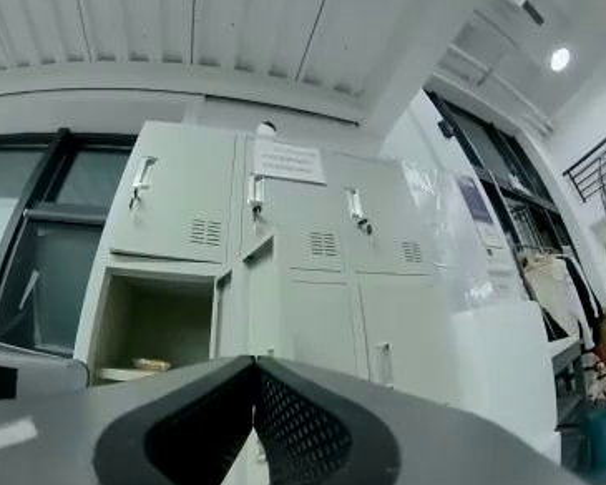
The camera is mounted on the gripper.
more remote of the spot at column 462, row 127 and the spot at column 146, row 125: spot at column 462, row 127
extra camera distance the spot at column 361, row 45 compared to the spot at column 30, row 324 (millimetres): 510
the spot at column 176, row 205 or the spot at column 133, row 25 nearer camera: spot at column 176, row 205
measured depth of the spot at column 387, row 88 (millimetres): 1433
